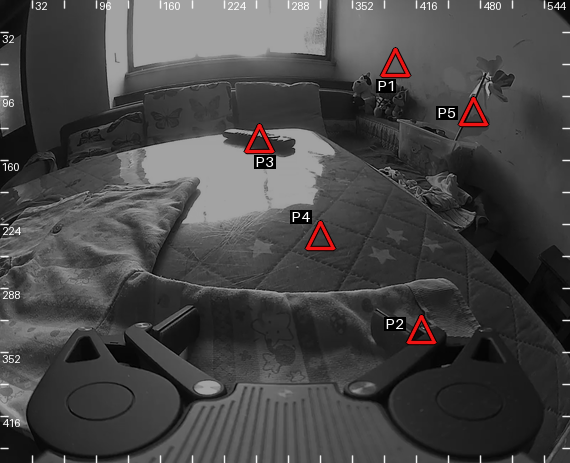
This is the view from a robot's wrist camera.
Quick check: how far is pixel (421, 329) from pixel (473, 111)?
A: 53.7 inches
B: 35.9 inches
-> A
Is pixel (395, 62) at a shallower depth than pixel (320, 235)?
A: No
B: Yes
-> A
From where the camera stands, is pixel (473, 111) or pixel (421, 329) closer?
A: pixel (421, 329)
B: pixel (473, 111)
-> A
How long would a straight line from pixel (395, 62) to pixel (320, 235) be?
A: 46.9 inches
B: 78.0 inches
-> B
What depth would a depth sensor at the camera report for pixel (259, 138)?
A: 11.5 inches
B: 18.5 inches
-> B
